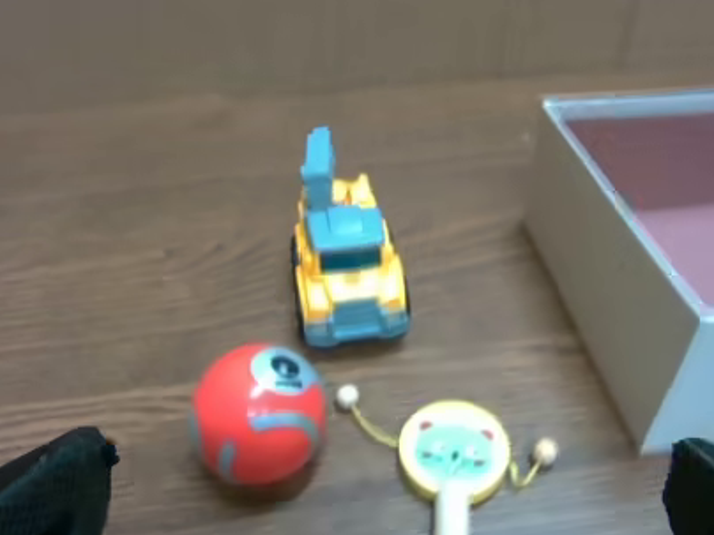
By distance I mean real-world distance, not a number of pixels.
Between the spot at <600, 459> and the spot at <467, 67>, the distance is 0.456 m.
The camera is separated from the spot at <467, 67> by 0.604 m.
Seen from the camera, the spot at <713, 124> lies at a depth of 0.364 m.
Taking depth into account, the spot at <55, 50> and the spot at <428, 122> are 0.356 m apart.
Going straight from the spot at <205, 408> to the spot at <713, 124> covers 0.358 m.
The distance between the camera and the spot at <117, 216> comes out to 0.436 m.
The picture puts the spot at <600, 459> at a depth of 0.265 m.
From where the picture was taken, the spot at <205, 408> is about 0.240 m away.
